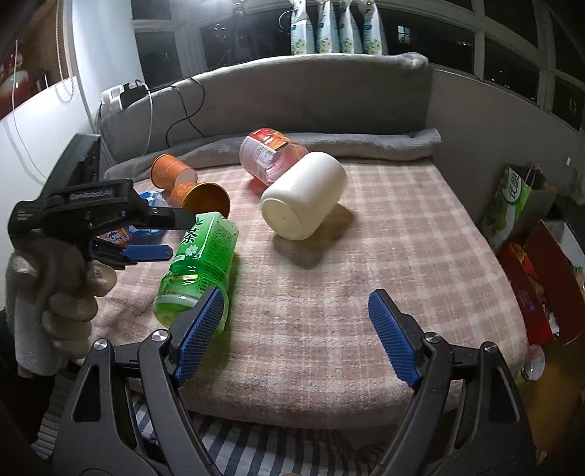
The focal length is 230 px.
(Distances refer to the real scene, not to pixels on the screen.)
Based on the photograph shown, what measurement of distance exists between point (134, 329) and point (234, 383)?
5.46 inches

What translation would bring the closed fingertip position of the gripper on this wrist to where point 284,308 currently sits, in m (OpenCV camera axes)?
(-0.010, 0.036, 0.074)

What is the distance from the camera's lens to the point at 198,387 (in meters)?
0.150

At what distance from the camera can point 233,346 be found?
0.179m

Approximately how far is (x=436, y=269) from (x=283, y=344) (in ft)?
0.574

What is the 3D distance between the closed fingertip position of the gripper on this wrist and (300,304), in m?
0.082

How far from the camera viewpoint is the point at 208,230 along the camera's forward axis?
0.677 ft

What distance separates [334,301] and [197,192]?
21.0 cm

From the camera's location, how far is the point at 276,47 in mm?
880

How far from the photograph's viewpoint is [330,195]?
252 millimetres

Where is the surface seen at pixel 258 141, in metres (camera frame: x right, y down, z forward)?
(-0.053, -0.133, 0.312)

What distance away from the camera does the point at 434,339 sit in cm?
7.0

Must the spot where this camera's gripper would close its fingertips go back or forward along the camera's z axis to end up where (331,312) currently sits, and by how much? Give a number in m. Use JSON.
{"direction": "forward", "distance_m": 0.066}

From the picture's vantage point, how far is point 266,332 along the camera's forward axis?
0.188 m

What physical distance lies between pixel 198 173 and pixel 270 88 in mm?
228

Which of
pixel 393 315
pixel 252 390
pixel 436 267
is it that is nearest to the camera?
pixel 393 315

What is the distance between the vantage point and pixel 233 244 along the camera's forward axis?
0.743 feet

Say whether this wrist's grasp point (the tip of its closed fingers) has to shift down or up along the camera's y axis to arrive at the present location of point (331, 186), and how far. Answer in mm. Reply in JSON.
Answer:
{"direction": "up", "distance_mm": 88}

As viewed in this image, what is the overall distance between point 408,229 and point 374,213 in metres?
0.051

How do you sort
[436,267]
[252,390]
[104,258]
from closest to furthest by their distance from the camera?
[252,390], [104,258], [436,267]

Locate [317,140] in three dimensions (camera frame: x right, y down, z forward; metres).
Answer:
(0.041, -0.163, 0.380)

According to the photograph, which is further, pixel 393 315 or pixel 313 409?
pixel 313 409

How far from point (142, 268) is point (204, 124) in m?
0.333

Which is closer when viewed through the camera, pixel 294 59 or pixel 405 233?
pixel 405 233

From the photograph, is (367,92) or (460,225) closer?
(460,225)

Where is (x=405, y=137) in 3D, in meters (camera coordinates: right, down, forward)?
(0.209, -0.177, 0.360)

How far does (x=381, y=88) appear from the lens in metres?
0.343
